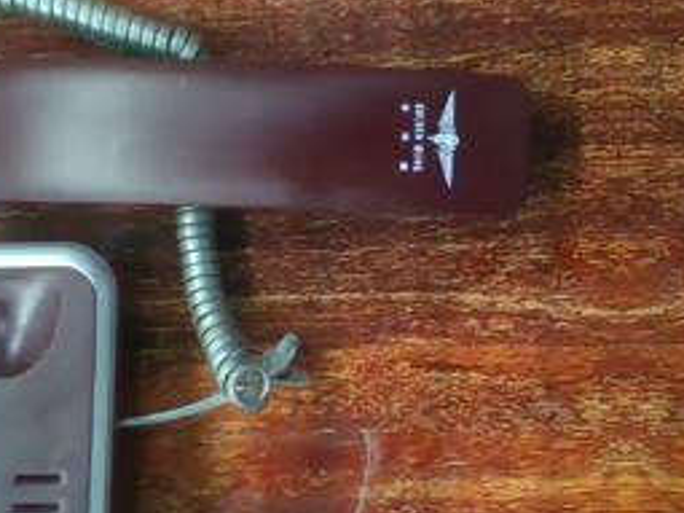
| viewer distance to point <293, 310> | 422 mm. |
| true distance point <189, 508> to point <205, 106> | 139 mm. |
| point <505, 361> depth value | 417 mm. |
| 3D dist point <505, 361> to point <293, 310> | 76 mm. |
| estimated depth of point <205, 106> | 394 mm. |
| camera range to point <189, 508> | 424 mm. |
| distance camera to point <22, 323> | 395 mm. |
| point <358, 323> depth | 421 mm. |
